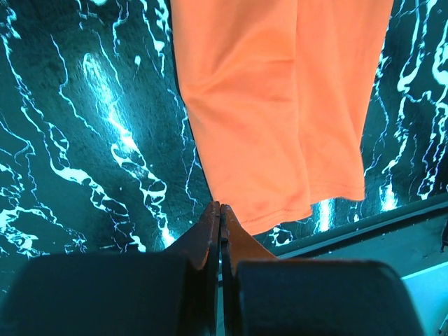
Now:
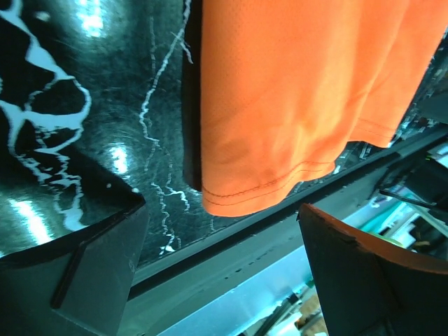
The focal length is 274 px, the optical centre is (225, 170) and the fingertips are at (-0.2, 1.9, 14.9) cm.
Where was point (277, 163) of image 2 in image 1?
[255, 209]
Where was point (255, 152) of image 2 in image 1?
[239, 203]
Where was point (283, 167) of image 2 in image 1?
[261, 211]
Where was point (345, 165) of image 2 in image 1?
[362, 214]
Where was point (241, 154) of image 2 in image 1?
[231, 204]
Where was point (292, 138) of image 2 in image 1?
[266, 196]
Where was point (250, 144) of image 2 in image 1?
[235, 199]
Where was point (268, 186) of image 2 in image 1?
[252, 221]
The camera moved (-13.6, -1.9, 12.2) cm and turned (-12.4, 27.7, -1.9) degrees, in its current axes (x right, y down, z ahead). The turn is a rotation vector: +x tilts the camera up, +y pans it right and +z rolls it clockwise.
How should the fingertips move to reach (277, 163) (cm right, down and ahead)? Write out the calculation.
Same point in image 1: (255, 209)
Lens distortion: small
With the camera's turn undone = (255, 209) rotated by (12.4, -27.7, 1.9) degrees = (117, 148)
Parallax in x = 117 - 277 = -160 px
Pixels from centre = 117 - 225 = -108 px
Depth = (focal length · move right - pixels from centre · move ahead) / parallax = (274 · (-13.6) - (-108) · 12.2) / (-160) = (-3726.4 - (-1317.6)) / (-160) = -2408.8 / (-160) = 15.1 cm
Right of the camera = (x - centre x) · depth / focal length = (277 - 225) · 15.1 / 274 = 2.9 cm
Down from the camera = (y - centre y) · depth / focal length = (163 - 170) · 15.1 / 274 = -0.4 cm
From the fingertips = (right, down, depth) - fingertips = (2.9, -0.4, 15.1) - (-0.2, 1.9, 14.9) = (3.1, -2.3, 0.2) cm
Would the fingertips close on that exact spot? no
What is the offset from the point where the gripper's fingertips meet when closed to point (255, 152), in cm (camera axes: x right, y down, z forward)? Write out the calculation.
Same point in image 1: (239, 203)
Lens distortion: small
With the camera's turn undone = (239, 203) rotated by (12.4, -27.7, 1.9) degrees = (98, 141)
Parallax in x = 98 - 255 = -157 px
Pixels from centre = 98 - 225 = -127 px
Depth = (focal length · move right - pixels from centre · move ahead) / parallax = (274 · (-13.6) - (-127) · 12.2) / (-157) = (-3726.4 - (-1549.4)) / (-157) = -2177 / (-157) = 13.9 cm
Right of the camera = (x - centre x) · depth / focal length = (255 - 225) · 13.9 / 274 = 1.5 cm
Down from the camera = (y - centre y) · depth / focal length = (152 - 170) · 13.9 / 274 = -0.9 cm
From the fingertips = (right, down, depth) - fingertips = (1.5, -0.9, 13.9) - (-0.2, 1.9, 14.9) = (1.7, -2.8, -1.0) cm
Would the fingertips close on that exact spot? no
